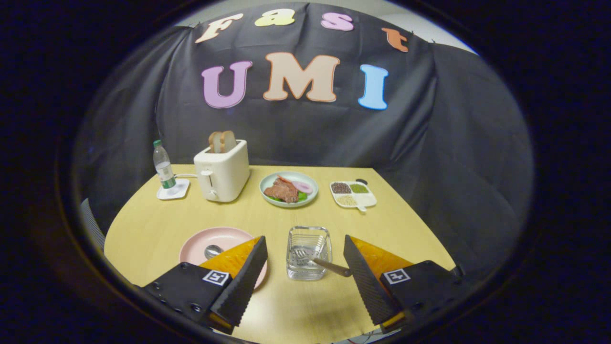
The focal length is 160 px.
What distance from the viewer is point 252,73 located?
0.558 meters

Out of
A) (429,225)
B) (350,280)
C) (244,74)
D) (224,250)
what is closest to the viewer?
(350,280)

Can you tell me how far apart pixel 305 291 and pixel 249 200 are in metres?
0.359

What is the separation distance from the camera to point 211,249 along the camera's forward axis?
273 mm

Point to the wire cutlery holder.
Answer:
(309, 252)

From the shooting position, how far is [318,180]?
64.8 centimetres

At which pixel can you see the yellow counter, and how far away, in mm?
(248, 215), 425 mm

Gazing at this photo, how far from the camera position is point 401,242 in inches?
13.82

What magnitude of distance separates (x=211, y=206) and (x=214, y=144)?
0.235m

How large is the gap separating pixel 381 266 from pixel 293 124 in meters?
0.769

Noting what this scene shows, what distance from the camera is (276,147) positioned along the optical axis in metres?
0.798

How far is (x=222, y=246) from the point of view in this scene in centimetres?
29.7

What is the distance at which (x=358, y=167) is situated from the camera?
80.8 cm

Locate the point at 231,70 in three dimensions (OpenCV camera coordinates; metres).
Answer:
(-0.387, -0.622, 0.526)

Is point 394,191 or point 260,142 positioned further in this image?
point 260,142

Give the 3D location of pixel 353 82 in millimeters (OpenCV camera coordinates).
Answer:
(231, -555, 626)

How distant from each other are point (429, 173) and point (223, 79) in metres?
1.288

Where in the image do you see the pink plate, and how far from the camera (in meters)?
(210, 240), 0.300 meters

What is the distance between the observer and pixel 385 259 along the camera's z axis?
9.0 cm

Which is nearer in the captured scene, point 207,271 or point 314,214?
point 207,271
